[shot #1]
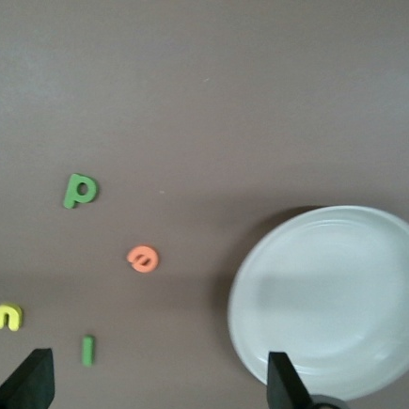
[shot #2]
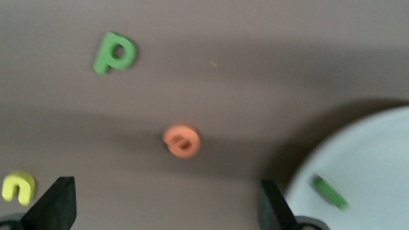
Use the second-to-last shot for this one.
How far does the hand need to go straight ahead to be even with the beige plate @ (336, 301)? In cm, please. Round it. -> 19 cm
